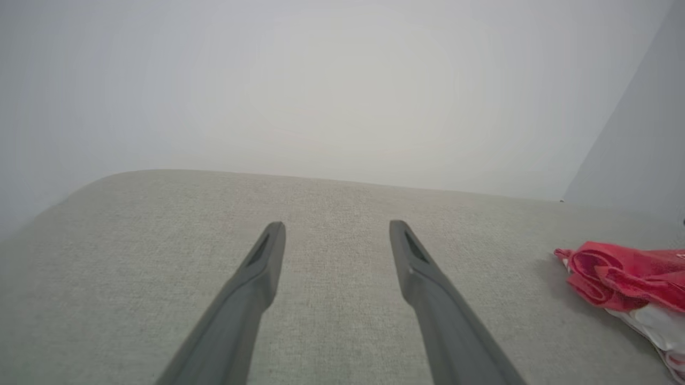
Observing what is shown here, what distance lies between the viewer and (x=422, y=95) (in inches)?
21.58

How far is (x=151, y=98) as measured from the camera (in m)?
0.531

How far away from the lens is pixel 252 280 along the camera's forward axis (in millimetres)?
76

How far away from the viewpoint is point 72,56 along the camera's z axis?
484 mm

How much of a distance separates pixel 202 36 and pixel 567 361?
2.142 feet

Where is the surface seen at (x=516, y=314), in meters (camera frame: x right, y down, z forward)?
(0.152, 0.111, 0.222)

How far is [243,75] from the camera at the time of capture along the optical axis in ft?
1.693

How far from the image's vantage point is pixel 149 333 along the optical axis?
7.19 inches

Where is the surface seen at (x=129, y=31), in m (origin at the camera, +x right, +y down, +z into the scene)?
(-0.385, -0.282, 0.462)

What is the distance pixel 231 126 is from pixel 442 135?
0.465 m

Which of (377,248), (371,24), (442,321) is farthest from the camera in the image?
(371,24)

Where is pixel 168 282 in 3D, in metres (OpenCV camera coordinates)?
(-0.146, 0.082, 0.221)

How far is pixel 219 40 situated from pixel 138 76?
0.188m

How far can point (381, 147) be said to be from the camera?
60.1 centimetres

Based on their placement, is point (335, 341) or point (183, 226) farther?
point (183, 226)

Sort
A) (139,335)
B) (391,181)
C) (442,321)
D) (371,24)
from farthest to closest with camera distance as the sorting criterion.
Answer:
1. (391,181)
2. (371,24)
3. (139,335)
4. (442,321)

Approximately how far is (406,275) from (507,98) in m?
0.621

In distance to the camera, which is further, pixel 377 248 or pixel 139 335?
pixel 377 248

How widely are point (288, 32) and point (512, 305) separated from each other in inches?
20.11

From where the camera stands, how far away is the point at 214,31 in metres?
0.464

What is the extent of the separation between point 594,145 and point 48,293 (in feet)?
3.205

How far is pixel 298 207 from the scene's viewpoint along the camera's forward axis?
13.28 inches

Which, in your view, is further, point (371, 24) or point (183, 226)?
point (371, 24)
